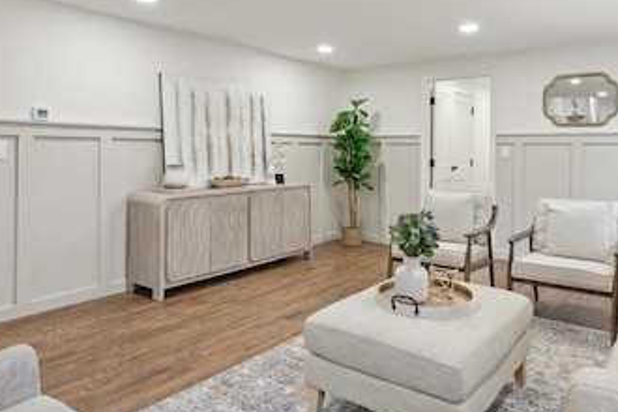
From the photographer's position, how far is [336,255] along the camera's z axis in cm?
557

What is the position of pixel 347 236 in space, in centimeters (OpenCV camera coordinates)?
(52, 35, 612)

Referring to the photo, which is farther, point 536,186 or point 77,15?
point 536,186

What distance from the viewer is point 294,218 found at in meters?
5.17

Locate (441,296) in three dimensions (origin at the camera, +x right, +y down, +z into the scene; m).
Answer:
(0.65, 0.43, 2.36)

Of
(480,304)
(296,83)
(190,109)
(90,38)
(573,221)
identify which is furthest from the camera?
(296,83)

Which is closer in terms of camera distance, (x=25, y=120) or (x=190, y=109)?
(x=25, y=120)

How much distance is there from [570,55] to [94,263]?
4841mm

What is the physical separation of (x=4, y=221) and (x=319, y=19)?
277 cm

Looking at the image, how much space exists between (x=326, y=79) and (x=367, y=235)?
6.96 feet

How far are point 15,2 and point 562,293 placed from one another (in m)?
4.74

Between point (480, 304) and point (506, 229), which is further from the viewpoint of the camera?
point (506, 229)

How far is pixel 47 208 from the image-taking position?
3772mm

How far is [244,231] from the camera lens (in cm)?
465

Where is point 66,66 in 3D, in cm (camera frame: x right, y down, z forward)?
(-186, -111, 377)

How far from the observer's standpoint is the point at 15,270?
12.0 feet

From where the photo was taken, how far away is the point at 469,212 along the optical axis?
12.8 ft

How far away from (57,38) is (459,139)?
16.0ft

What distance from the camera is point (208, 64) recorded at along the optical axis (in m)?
4.72

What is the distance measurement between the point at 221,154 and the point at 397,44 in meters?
2.11

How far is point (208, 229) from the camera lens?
4320 millimetres

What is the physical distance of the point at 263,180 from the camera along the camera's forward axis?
528 centimetres

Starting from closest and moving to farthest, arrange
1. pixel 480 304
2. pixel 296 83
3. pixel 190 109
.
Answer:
pixel 480 304 → pixel 190 109 → pixel 296 83
